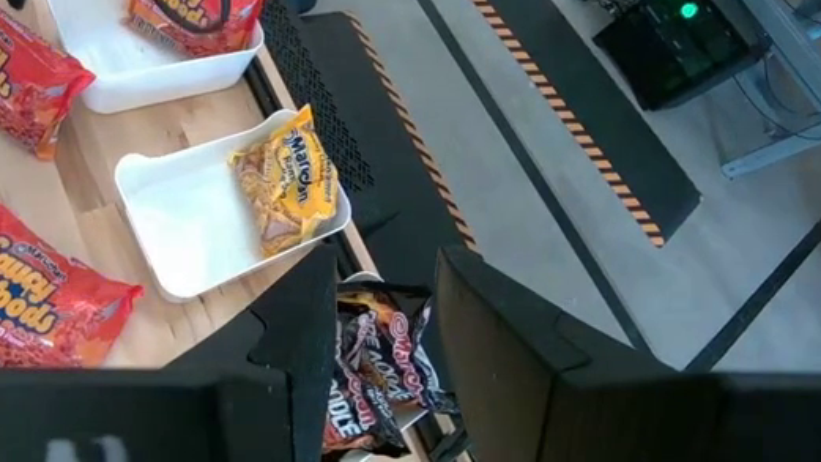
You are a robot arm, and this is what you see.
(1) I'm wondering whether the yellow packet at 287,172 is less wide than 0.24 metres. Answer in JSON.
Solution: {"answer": true}
